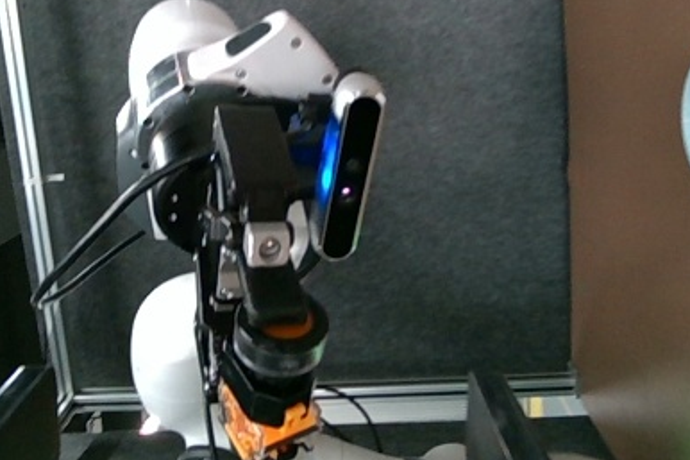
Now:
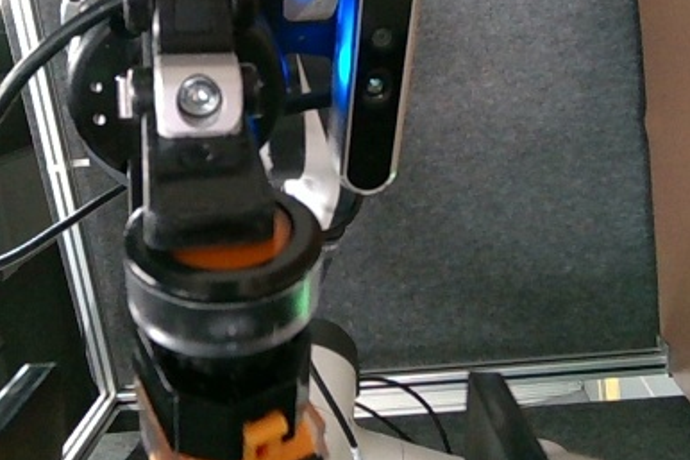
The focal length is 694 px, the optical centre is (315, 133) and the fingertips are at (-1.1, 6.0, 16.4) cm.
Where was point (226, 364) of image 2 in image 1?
[281, 380]
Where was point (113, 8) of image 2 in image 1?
[193, 159]
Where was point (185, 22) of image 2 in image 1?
[260, 203]
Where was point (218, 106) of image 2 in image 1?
[278, 251]
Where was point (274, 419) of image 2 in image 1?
[299, 407]
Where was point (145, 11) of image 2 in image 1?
[241, 197]
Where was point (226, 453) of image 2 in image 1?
[276, 422]
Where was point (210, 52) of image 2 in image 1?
[273, 221]
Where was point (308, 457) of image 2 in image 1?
[311, 427]
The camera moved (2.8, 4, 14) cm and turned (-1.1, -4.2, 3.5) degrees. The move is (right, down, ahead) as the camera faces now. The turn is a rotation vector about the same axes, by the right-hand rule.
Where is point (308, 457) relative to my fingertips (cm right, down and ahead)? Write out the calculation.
Match in image 1: (311, 427)
Lens distortion: small
Without the rotation = (311, 427) rotated by (1.1, 4.2, -3.5) degrees = (379, 410)
Parallax in x = 379 − 308 = 71 px
Pixels from centre = 379 − 315 = 64 px
Depth = (focal length × move right − pixels from centre × move ahead) ÷ parallax = (694 × 2.8 − 64 × 14) ÷ 71 = (1943.2 − 896) ÷ 71 = 1047.2 ÷ 71 = 14.7 cm
Right of the camera = (x − centre x) × depth ÷ focal length = (308 − 315) × 14.7 ÷ 694 = -0.1 cm
Down from the camera = (y − centre y) × depth ÷ focal length = (457 − 133) × 14.7 ÷ 694 = 6.9 cm
Offset = (right, down, depth) − fingertips = (-0.1, 6.9, 14.7) − (-1.1, 6.0, 16.4) = (1.0, 0.9, -1.7) cm
Between the fingers? yes
